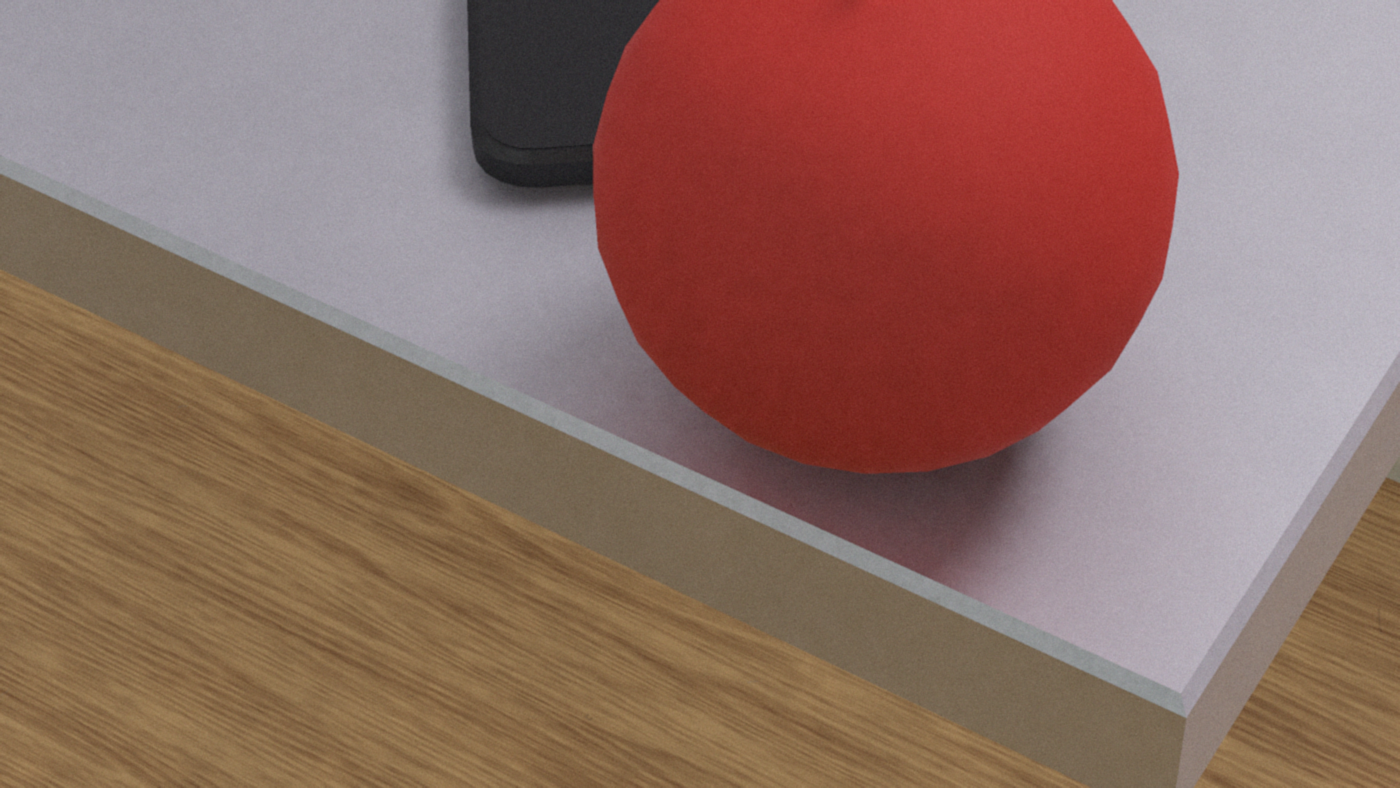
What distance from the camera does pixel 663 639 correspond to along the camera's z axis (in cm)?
159.1

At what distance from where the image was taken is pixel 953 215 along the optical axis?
15.20 inches

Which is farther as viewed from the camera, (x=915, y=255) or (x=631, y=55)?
(x=631, y=55)

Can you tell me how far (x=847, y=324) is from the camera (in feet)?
1.28

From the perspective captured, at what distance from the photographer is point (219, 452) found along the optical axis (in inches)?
66.58

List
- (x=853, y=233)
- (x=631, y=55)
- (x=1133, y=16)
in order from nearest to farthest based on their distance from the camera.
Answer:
1. (x=853, y=233)
2. (x=631, y=55)
3. (x=1133, y=16)

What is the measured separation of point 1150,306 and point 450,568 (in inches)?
46.86

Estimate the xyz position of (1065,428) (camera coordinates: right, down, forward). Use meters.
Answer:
(0.054, 0.005, 0.445)

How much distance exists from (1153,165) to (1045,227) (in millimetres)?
23

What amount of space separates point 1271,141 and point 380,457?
48.52 inches

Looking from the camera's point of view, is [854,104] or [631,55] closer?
[854,104]

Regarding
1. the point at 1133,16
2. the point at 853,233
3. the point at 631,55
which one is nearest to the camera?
the point at 853,233

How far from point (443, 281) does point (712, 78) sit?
88 millimetres

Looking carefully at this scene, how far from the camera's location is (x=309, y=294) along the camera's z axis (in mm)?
469

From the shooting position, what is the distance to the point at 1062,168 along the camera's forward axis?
39.1 cm

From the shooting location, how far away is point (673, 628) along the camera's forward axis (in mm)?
1596

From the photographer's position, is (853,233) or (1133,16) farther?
(1133,16)

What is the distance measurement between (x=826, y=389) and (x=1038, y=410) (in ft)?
0.10

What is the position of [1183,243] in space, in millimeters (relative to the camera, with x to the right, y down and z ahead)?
(76, -24, 470)

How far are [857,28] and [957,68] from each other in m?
0.01

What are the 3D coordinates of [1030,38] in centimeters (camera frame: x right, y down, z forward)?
(4.4, -4.7, 39.5)

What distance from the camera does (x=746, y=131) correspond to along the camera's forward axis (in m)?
0.39

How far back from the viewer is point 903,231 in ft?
1.27
